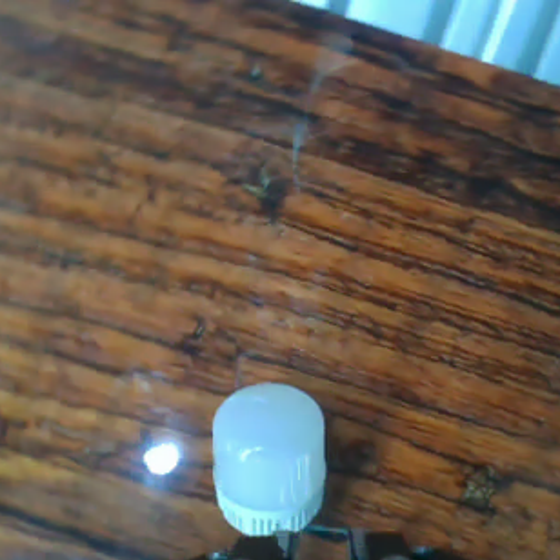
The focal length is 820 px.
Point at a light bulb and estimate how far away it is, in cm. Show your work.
Position in the image: (270, 420)
Opposite edges: (213, 460), (324, 460)
Apparent size = 324 - 213 = 111 px
Actual size ≈ 4.7 cm
Depth = focal length * actual size / apparent size = 820 * 4.7 / 111 = 34.7 cm
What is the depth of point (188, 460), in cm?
39.8
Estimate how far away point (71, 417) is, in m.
0.392
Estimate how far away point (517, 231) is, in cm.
35.6
